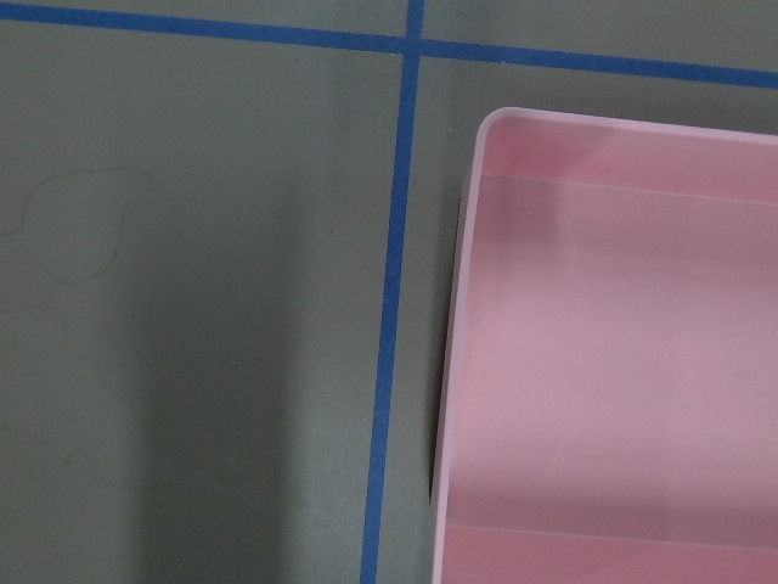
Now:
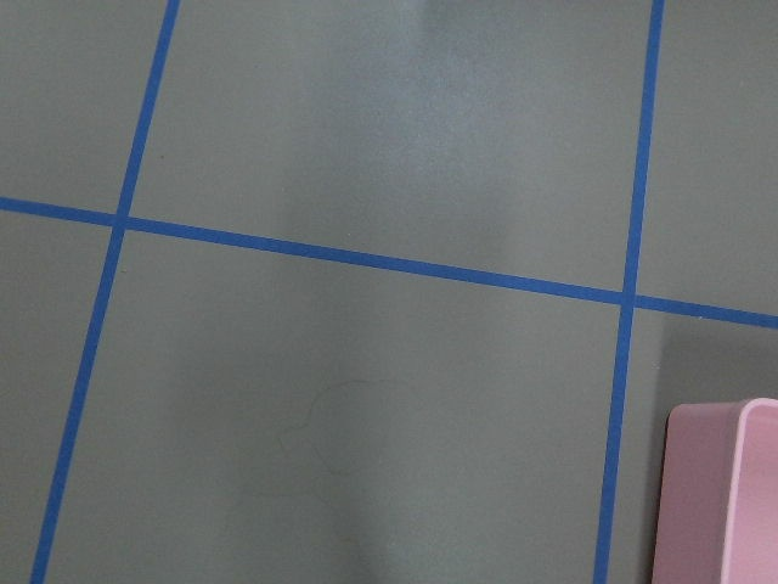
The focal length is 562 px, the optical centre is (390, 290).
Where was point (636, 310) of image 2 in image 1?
[422, 59]
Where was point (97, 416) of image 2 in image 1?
out of view
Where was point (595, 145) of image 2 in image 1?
out of view
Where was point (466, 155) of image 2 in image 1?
out of view
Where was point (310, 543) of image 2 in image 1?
[45, 362]
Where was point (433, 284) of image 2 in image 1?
[166, 42]
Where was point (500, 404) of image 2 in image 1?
[258, 187]
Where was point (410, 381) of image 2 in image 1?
[146, 166]
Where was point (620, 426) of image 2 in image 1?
[405, 203]
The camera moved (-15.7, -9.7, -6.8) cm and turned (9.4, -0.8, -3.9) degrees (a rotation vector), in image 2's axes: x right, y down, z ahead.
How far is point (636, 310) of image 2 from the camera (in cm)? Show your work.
Match in image 1: (422, 59)
Lens distortion: small
Corrected for the turn = (422, 59) rotated by (-9.4, 0.8, 3.9) degrees = (440, 163)
Parallax in x = 440 - 636 = -196 px
Pixels from centre = 440 - 390 = 50 px
Depth = (focal length * move right - pixels from centre * move ahead) / parallax = (562 * (-15.7) - 50 * (-6.8)) / (-196) = (-8823.4 - (-340)) / (-196) = -8483.4 / (-196) = 43.3 cm
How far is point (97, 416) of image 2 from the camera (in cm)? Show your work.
Match in image 1: out of view, so can't triangulate
Depth by eye: about 42.2 cm
